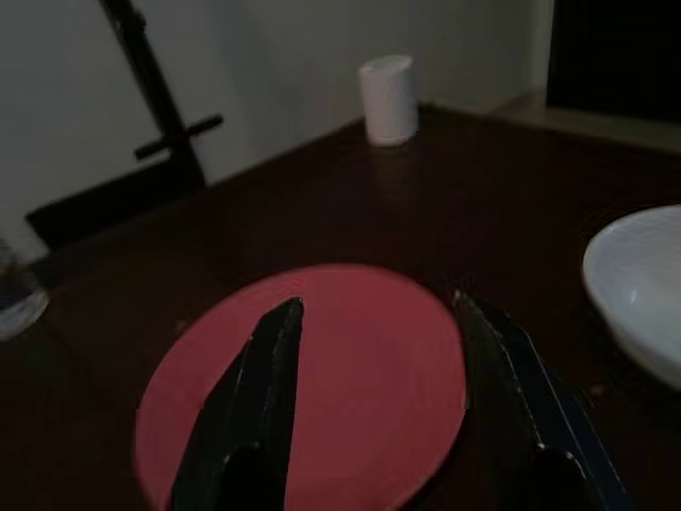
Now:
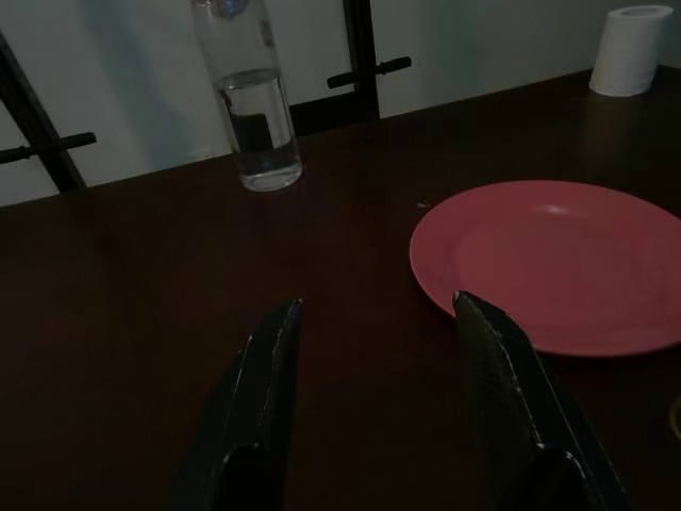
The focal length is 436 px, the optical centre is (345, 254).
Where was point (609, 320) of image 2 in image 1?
[357, 465]
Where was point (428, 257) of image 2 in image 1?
[159, 422]
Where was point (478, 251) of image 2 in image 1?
hidden
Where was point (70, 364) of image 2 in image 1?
out of view
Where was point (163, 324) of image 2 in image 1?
out of view
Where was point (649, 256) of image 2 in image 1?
[402, 354]
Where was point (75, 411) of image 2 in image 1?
out of view
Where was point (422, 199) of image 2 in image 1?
[186, 315]
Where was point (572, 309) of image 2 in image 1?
[321, 456]
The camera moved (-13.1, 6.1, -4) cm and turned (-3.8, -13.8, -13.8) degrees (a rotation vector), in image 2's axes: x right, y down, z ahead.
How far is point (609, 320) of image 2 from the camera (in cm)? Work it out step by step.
In image 1: (357, 465)
Lens distortion: small
Without the rotation = (357, 465) rotated by (3.8, 13.8, 13.8) degrees = (414, 444)
Parallax in x = 414 - 609 = -195 px
Pixels from centre = 414 - 345 = 69 px
Depth = (focal length · move right - pixels from centre · move ahead) / parallax = (436 · (-13.1) - 69 · (-4)) / (-195) = (-5711.6 - (-276)) / (-195) = -5435.6 / (-195) = 27.9 cm
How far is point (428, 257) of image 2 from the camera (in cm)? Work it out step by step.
In image 1: (159, 422)
Lens distortion: small
Without the rotation = (159, 422) rotated by (3.8, 13.8, 13.8) degrees = (248, 346)
Parallax in x = 248 - 428 = -180 px
Pixels from centre = 248 - 345 = -97 px
Depth = (focal length · move right - pixels from centre · move ahead) / parallax = (436 · (-13.1) - (-97) · (-4)) / (-180) = (-5711.6 - 388) / (-180) = -6099.6 / (-180) = 33.9 cm
